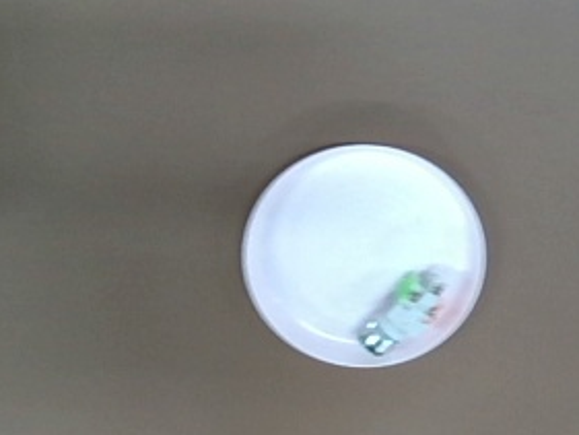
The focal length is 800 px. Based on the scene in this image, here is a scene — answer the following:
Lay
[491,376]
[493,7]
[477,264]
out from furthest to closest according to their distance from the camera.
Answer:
[491,376] → [477,264] → [493,7]

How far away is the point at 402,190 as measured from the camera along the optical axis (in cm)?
60.7

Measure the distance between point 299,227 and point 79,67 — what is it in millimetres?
197

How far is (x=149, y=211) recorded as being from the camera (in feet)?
2.101

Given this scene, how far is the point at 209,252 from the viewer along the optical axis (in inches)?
25.45

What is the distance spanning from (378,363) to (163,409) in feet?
0.627

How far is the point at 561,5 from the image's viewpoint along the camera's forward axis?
0.559 meters

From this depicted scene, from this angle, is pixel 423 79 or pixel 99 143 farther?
pixel 99 143

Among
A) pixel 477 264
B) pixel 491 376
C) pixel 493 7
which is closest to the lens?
pixel 493 7

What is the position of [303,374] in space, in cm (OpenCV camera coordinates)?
(1.3, 13.2, 67.3)

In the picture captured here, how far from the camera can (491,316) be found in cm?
64.1

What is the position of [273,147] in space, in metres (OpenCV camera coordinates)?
(-0.011, -0.052, 0.614)

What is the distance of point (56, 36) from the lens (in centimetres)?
60.5

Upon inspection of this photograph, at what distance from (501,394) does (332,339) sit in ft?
0.511

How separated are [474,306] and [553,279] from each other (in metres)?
0.067

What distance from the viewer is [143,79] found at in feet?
1.996

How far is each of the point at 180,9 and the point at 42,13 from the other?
97mm

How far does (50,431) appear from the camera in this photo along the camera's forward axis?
71.3 cm

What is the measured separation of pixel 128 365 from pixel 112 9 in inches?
11.26

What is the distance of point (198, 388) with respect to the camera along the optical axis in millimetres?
687

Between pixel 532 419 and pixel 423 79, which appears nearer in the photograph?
pixel 423 79

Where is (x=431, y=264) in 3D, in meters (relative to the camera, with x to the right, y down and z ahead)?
(0.113, 0.038, 0.623)
